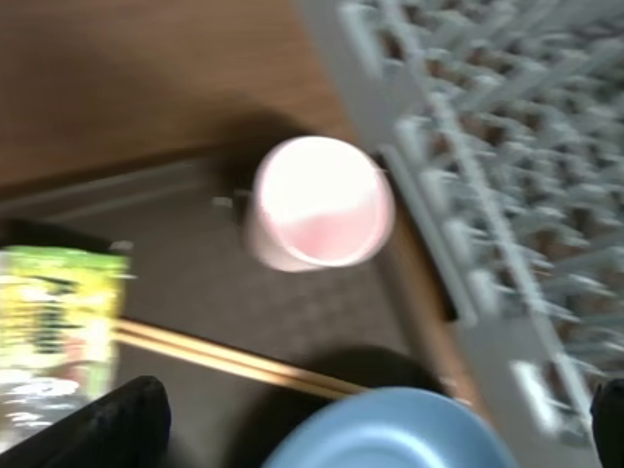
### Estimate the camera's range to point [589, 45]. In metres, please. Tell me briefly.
That's 0.491 meters.

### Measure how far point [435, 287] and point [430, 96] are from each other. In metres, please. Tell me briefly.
Around 0.156 meters.

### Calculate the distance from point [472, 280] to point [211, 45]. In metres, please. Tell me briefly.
~0.260 meters

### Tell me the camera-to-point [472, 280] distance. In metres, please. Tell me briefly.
It's roughly 0.343 meters from the lens.

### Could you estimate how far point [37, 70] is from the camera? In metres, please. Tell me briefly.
I'd estimate 0.345 meters.

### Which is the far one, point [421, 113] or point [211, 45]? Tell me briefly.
My answer is point [211, 45].

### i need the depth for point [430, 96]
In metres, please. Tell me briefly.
Its depth is about 0.314 meters.

